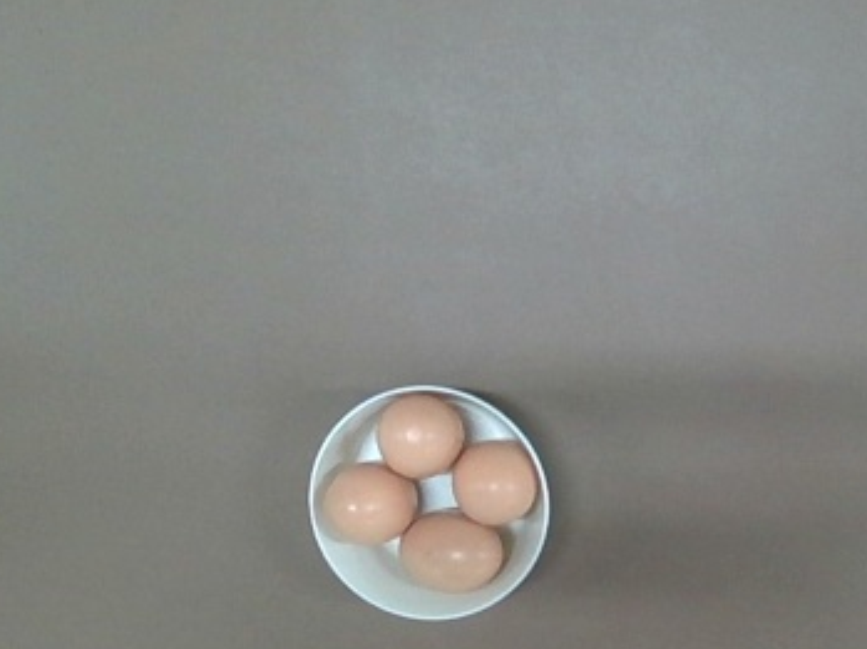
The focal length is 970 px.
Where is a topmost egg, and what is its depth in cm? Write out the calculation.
Location: (421, 426)
Edges: (378, 436), (463, 436)
Size in pixels = 463 - 378 = 85 px
Physical size ≈ 4.1 cm
Depth = focal length · physical size / size in pixels = 970 · 4.1 / 85 = 46.8 cm
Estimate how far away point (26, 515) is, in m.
0.53
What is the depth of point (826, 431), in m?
0.50
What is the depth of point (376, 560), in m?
0.49
